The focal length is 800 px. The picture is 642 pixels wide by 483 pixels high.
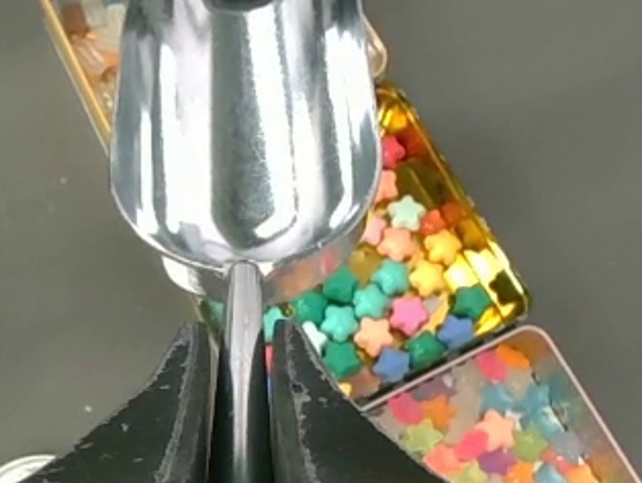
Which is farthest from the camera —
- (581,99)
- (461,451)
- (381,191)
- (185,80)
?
(581,99)

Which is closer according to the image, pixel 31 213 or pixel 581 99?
pixel 31 213

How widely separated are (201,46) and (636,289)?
0.43 metres

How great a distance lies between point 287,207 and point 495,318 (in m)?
0.35

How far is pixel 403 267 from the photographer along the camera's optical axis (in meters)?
0.50

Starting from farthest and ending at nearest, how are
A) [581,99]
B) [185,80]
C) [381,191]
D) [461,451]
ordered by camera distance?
[581,99] → [381,191] → [461,451] → [185,80]

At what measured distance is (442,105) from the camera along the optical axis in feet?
1.86

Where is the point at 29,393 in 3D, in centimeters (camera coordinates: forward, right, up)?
(45.4, -16.9, -8.8)

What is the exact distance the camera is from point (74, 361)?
46.5cm

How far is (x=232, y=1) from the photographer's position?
19.0 centimetres

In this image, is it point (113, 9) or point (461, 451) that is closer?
point (461, 451)

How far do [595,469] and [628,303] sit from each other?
0.12 metres

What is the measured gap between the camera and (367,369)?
47.8 centimetres

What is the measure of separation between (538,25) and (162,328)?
0.36m

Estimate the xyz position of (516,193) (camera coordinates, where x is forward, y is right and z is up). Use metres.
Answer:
(0.549, 0.131, 0.032)

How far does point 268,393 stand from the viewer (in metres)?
0.12

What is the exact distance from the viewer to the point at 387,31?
58.6cm

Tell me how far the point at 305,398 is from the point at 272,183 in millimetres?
64

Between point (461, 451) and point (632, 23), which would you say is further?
point (632, 23)

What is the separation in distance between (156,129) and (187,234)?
0.086 feet

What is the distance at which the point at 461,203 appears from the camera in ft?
1.60

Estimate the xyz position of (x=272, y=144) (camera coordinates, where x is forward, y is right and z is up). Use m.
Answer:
(0.166, -0.010, 0.020)

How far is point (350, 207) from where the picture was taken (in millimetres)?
158
